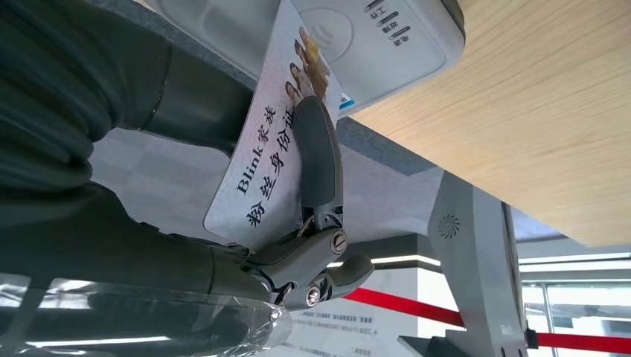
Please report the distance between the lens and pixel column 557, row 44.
~15.2 cm
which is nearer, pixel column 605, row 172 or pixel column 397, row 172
Pixel column 605, row 172
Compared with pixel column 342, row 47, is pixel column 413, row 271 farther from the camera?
Yes
